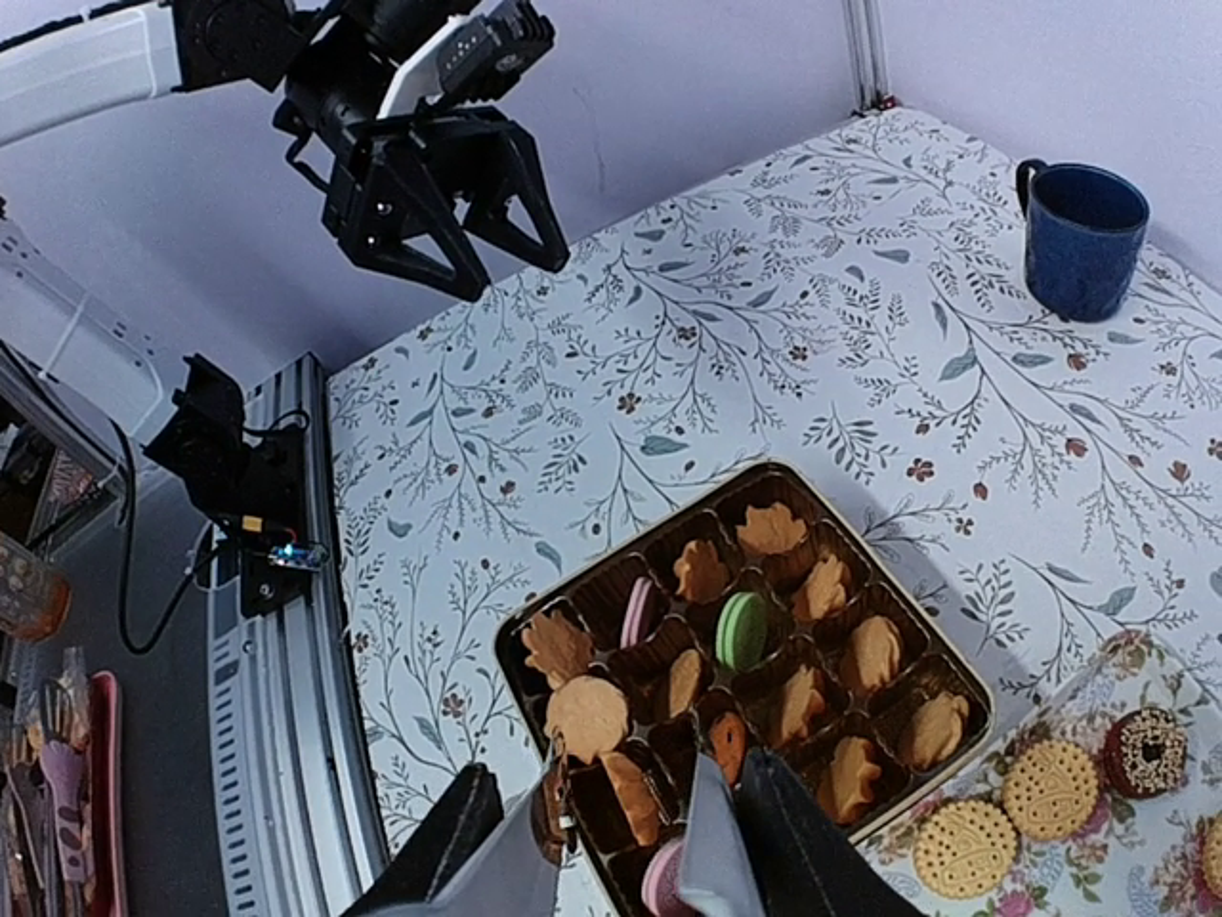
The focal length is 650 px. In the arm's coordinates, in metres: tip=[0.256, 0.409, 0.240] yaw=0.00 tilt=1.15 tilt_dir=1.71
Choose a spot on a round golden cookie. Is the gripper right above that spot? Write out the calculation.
Round golden cookie: pixel (1051, 793)
Where the gripper would land: (763, 860)
Error right in the image ≈ 0.138 m
Error up in the image ≈ 0.002 m
Image right, in the arm's axes = (cos(yaw), sin(yaw)) = (cos(0.00), sin(0.00)) = (1.000, 0.000)
Image up, in the arm's axes = (-sin(yaw), cos(yaw)) = (0.000, 1.000)
Move = error right × image right + error up × image up = 0.138 × (1.000, 0.000) + 0.002 × (0.000, 1.000) = (0.138, 0.002) m
Goal = tip + move = (0.256, 0.409) + (0.138, 0.002) = (0.394, 0.411) m
Length of the move = √(0.138² + 0.002²) = 0.138 m
Lined up (within 0.02 m)? 0.138 ≥ 0.02, so no
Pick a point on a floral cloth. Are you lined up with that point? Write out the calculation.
Floral cloth: pixel (825, 314)
Where the gripper would land: (763, 860)
Error right in the image ≈ 0.097 m
Error up in the image ≈ 0.350 m
Image right, in the arm's axes = (cos(yaw), sin(yaw)) = (cos(0.00), sin(0.00)) = (1.000, 0.000)
Image up, in the arm's axes = (-sin(yaw), cos(yaw)) = (0.000, 1.000)
Move = error right × image right + error up × image up = 0.097 × (1.000, 0.000) + 0.350 × (0.000, 1.000) = (0.097, 0.350) m
Goal = tip + move = (0.256, 0.409) + (0.097, 0.350) = (0.353, 0.759) m
Length of the move = √(0.097² + 0.350²) = 0.363 m
Lined up (within 0.02 m)? 0.363 ≥ 0.02, so no
